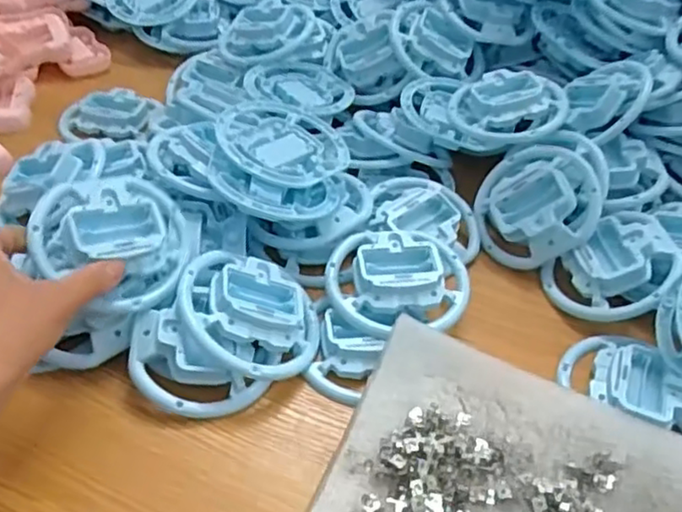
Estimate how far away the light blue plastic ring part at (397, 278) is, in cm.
48.1
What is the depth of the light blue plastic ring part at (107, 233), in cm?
44.4
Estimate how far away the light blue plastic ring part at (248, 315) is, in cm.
44.8
